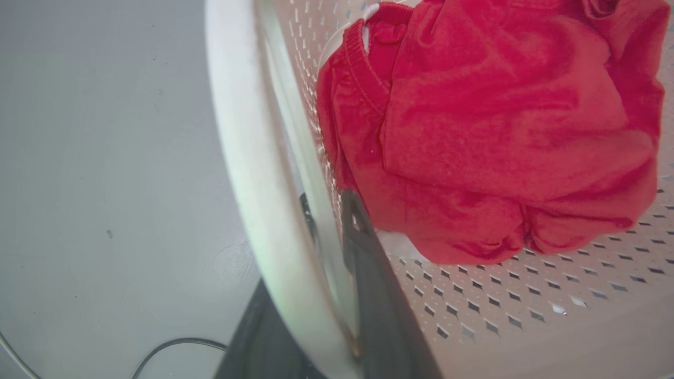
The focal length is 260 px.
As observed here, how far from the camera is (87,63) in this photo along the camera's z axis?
0.379 m

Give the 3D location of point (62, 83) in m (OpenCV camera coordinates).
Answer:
(-0.427, -0.151, 0.380)

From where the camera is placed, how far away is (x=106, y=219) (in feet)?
1.021

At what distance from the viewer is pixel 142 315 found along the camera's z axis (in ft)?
1.033

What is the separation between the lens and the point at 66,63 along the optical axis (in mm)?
379

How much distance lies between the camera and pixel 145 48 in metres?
0.377

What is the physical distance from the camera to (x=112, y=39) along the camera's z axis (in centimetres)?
37.6

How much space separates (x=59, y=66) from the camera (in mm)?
379

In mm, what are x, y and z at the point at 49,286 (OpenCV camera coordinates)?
(-380, 142, 320)

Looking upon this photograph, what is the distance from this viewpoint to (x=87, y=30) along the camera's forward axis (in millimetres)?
374

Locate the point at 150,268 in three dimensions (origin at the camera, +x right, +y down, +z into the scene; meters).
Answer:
(-0.228, 0.109, 0.312)

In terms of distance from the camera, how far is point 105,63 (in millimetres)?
379

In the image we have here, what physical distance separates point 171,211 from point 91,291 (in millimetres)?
158
